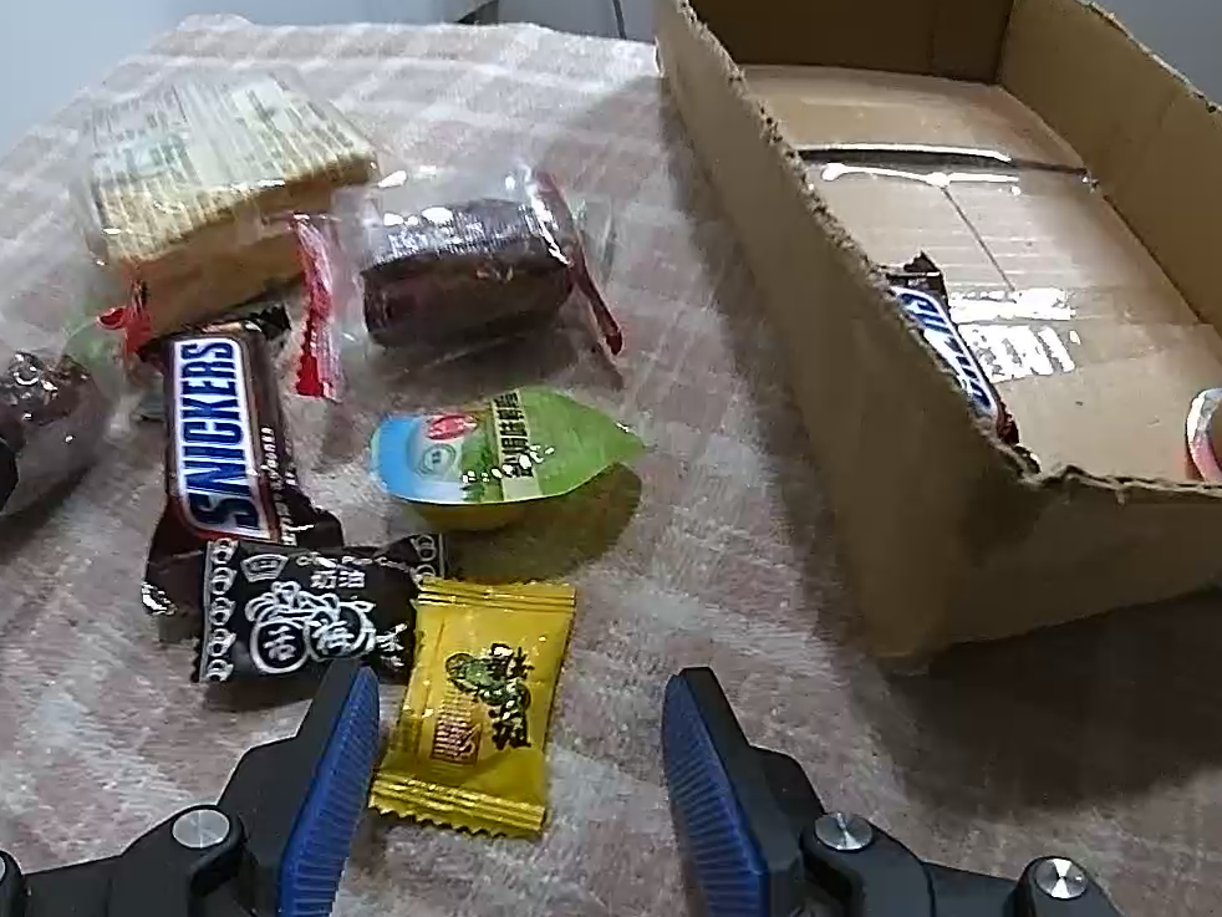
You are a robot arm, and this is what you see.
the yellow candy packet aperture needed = 2 centimeters
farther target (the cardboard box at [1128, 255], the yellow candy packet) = The cardboard box
